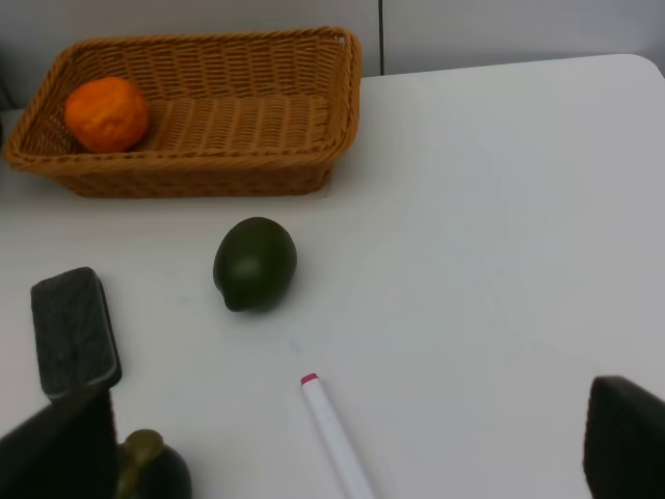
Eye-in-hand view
Query: Find out if the point at 649,214 is farther than 20 cm from the camera
True or false?
Result: true
Query: what is distance of the point at 14,94 to the camera
Result: 72.5 cm
Query: Which is nearest the camera out of the point at 564,105 and the marker seen at 338,438?
Result: the marker seen at 338,438
Query: Find the distance between the point at 475,74 and the camera.
Result: 66.3 cm
Query: Based on this photo, what's the distance between the point at 277,194 and the marker seen at 338,438?
Result: 24.1 cm
Query: Depth ordering question: the point at 188,443 in front of the point at 299,312 relative to the camera? True or false?
Result: true
